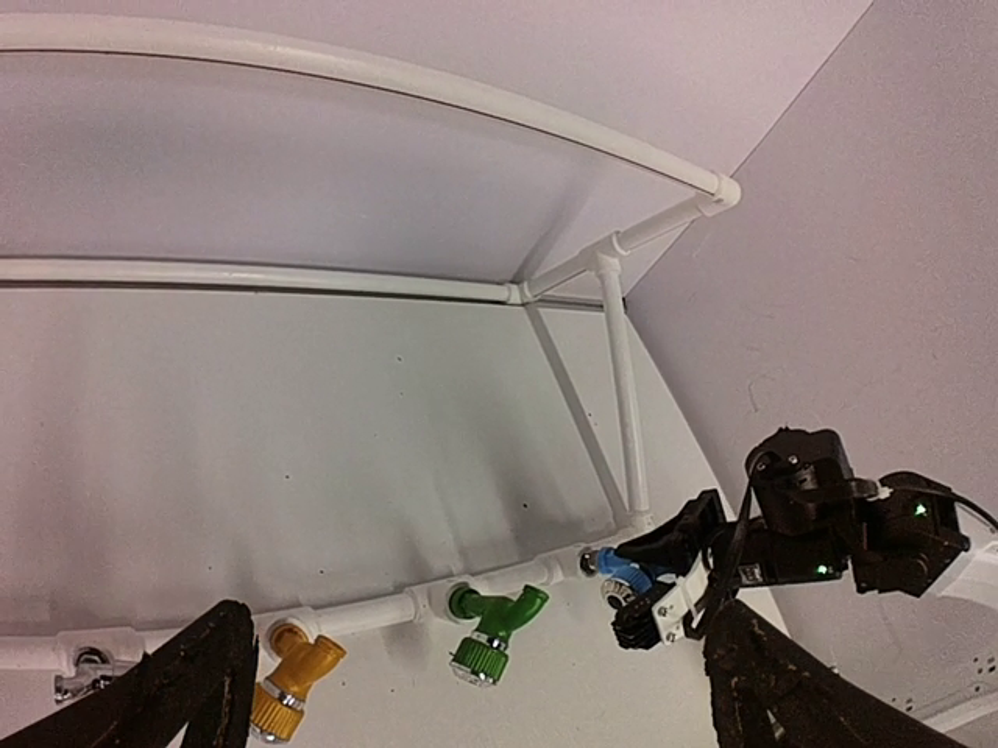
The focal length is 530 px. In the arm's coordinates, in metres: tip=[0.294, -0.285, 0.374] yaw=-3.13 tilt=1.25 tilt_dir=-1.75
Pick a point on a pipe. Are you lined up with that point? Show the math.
Pipe: pixel (116, 38)
Where the gripper would land if lowered straight down: (278, 705)
Offset right in the picture ≈ -0.212 m
Offset up in the picture ≈ 0.238 m
Picture right, in the arm's axes = (cos(yaw), sin(yaw)) = (cos(-3.13), sin(-3.13)) = (-1.000, -0.012)
Picture up, in the arm's axes = (-sin(yaw), cos(yaw)) = (0.012, -1.000)
Move = offset right × picture right + offset up × picture up = -0.212 × (-1.000, -0.012) + 0.238 × (0.012, -1.000) = (0.215, -0.235) m
Goal = tip + move = (0.294, -0.285) + (0.215, -0.235) = (0.509, -0.520) m
Distance to move = √(0.215² + (-0.235)²) = 0.319 m
Lined up (within 0.02 m)? 0.319 ≥ 0.02, so no
